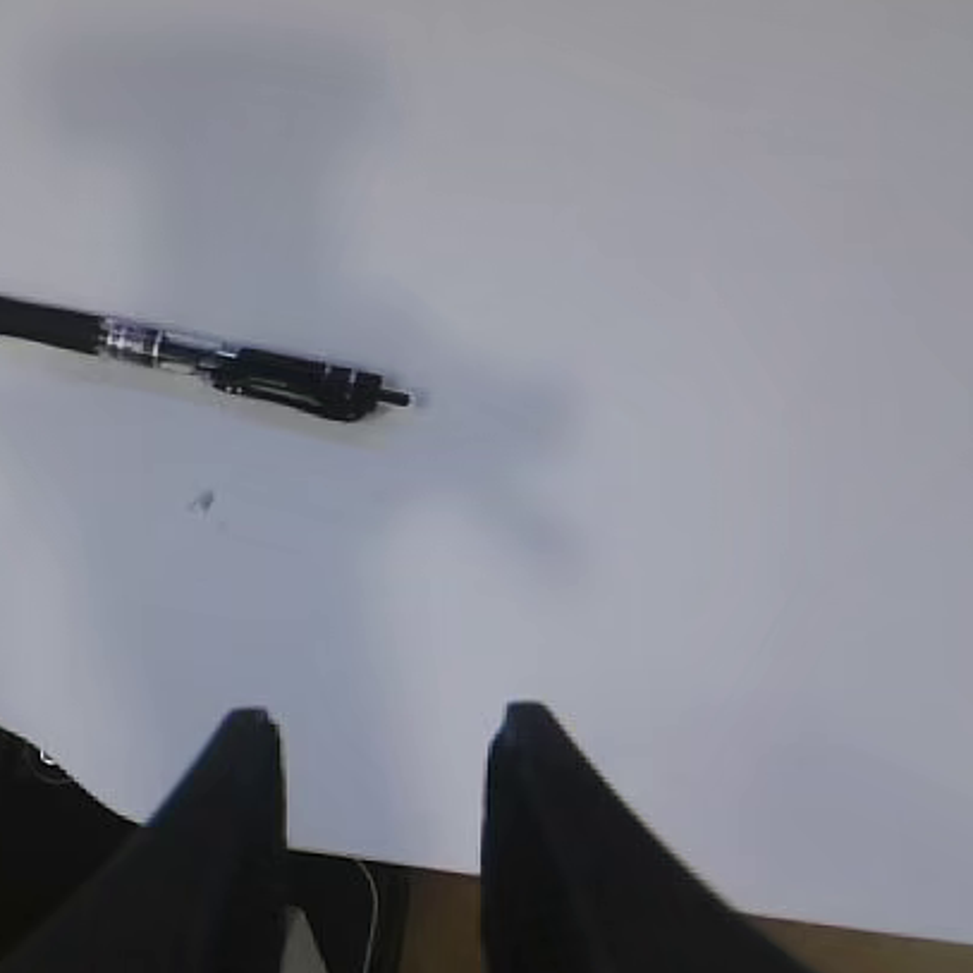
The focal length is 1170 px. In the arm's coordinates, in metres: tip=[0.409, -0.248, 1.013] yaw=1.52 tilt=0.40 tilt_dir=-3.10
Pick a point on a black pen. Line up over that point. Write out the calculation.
Black pen: at (314, 386)
Going straight down, the gripper lands at: (393, 557)
Offset right in the image ≈ -0.023 m
Offset up in the image ≈ 0.050 m
Image right, in the arm's axes = (cos(yaw), sin(yaw)) = (cos(1.52), sin(1.52)) = (0.051, 0.999)
Image up, in the arm's axes = (-sin(yaw), cos(yaw)) = (-0.999, 0.051)
Move = offset right × image right + offset up × image up = -0.023 × (0.051, 0.999) + 0.050 × (-0.999, 0.051) = (-0.051, -0.020) m
Goal = tip + move = (0.409, -0.248) + (-0.051, -0.020) = (0.358, -0.268) m
Distance to move = √((-0.051)² + (-0.020)²) = 0.055 m
Lined up before moving (within 0.02 m)? 0.055 ≥ 0.02, so no
